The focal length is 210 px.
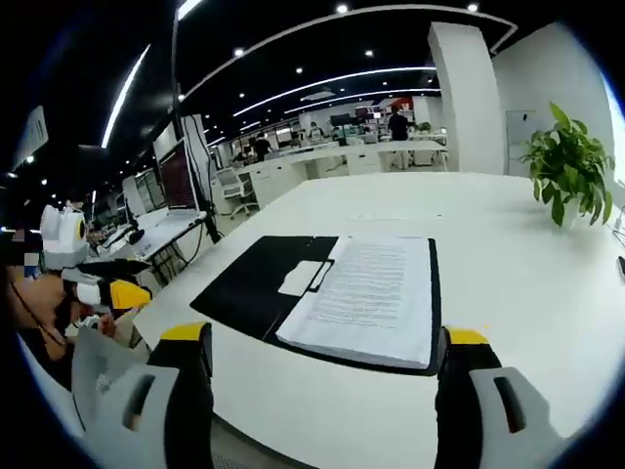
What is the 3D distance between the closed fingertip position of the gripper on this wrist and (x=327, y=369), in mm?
146

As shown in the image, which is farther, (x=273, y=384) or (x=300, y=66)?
(x=300, y=66)

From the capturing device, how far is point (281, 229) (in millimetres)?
654

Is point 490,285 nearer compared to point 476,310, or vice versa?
point 476,310

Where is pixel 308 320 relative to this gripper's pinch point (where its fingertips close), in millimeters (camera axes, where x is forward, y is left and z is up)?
(169, 23, -60)

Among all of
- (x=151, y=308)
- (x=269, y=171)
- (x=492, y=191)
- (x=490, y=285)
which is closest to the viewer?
(x=490, y=285)

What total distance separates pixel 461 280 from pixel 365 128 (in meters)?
5.149

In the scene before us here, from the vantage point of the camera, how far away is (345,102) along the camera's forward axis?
5.432m

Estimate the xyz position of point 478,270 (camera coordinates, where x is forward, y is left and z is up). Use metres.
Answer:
(0.304, -0.296, -0.057)

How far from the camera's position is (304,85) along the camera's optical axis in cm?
416.0

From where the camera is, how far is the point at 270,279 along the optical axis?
0.426 m

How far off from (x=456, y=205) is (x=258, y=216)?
0.752 m

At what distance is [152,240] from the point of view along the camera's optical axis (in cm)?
48.8

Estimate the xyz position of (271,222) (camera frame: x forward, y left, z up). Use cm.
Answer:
(72.8, 17.6, 6.4)

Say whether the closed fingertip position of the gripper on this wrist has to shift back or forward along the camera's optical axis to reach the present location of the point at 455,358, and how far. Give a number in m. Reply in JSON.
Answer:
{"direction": "back", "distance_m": 0.068}

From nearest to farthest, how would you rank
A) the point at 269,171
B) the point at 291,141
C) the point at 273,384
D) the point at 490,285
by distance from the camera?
the point at 273,384 → the point at 490,285 → the point at 269,171 → the point at 291,141

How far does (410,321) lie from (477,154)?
281.0 centimetres

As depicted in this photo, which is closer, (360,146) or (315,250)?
(315,250)

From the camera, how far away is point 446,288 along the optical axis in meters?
0.293

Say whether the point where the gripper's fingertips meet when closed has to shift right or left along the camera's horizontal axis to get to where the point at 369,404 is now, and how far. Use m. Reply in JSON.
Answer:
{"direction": "right", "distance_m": 0.051}

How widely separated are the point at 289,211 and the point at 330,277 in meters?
0.481

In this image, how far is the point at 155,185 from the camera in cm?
403.1

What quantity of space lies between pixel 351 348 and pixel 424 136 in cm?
502.1

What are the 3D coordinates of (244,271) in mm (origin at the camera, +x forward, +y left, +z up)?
(475, 186, -76)

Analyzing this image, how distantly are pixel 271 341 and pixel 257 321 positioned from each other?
5.5 cm

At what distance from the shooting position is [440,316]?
252mm

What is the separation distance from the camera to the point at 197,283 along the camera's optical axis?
46.3cm
